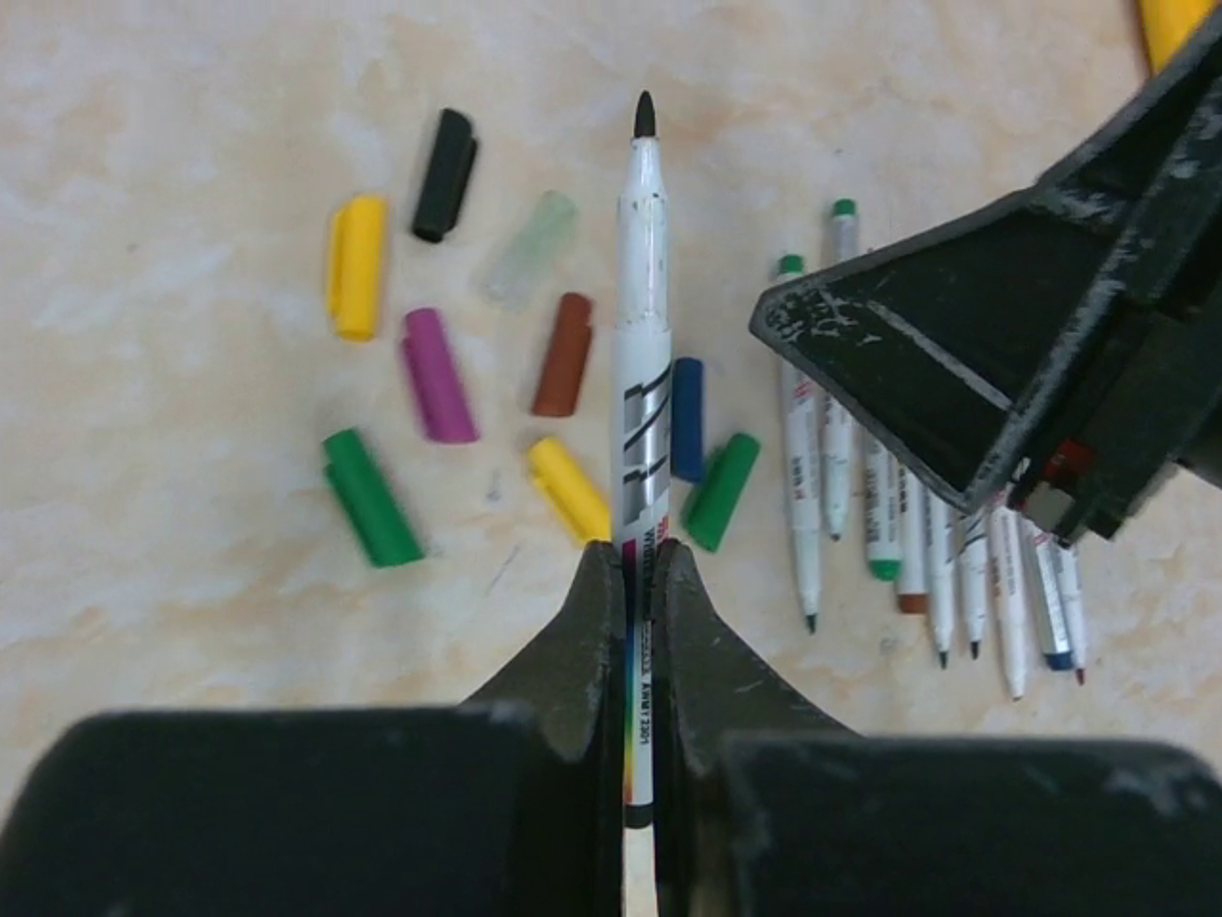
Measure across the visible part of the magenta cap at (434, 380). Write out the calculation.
Actual size ≈ 4.0 cm
Edges: (412, 312), (455, 441)
Apparent size = sqrt((455 - 412)^2 + (441 - 312)^2) = 136 px
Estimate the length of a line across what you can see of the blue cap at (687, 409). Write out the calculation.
Actual size ≈ 4.1 cm
Edges: (687, 358), (687, 480)
Apparent size = 480 - 358 = 122 px
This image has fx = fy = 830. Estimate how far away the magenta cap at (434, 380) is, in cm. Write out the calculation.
Distance from the camera = focal length * actual size / apparent size = 830 * 4.0 / 136 = 24.4 cm
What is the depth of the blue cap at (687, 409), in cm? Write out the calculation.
Distance from the camera = focal length * actual size / apparent size = 830 * 4.1 / 122 = 27.9 cm
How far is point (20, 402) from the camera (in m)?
0.207
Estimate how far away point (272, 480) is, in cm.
22.8
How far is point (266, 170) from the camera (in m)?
0.240
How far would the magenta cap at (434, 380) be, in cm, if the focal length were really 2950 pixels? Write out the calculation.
Distance from the camera = focal length * actual size / apparent size = 2950 * 4.0 / 136 = 86.8 cm
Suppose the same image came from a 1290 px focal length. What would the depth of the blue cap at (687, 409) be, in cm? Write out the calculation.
Distance from the camera = focal length * actual size / apparent size = 1290 * 4.1 / 122 = 43.4 cm
